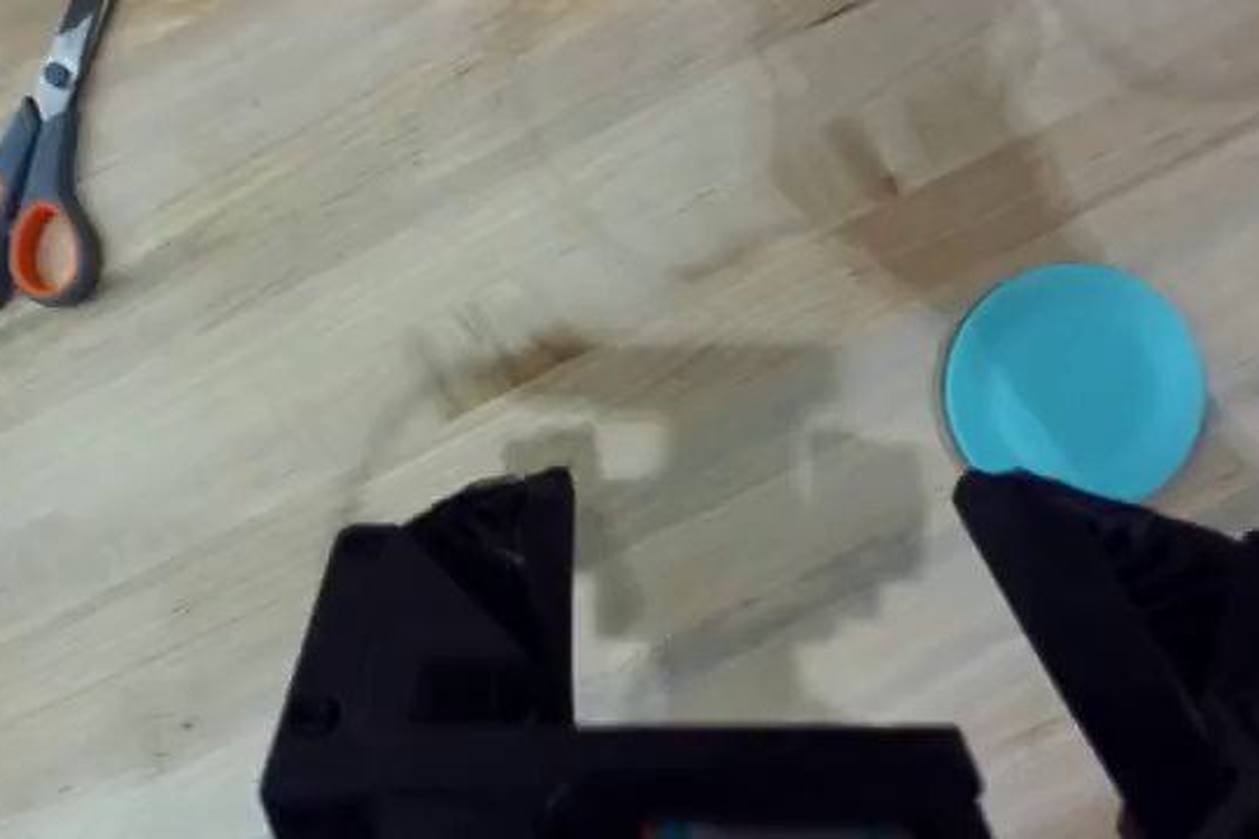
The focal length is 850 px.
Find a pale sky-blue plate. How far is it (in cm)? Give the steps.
Pixel: (1075, 383)
Endpoints: (949, 347), (1204, 404)
Span in the image = sqrt((1204 - 949)**2 + (404 - 347)**2) = 261 px
Real span ~ 11.6 cm
Distance from the camera = focal length * real span / span in the image = 850 * 11.6 / 261 = 37.8 cm
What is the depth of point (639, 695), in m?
0.398
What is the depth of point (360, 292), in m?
0.406
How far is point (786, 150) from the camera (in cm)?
39.9
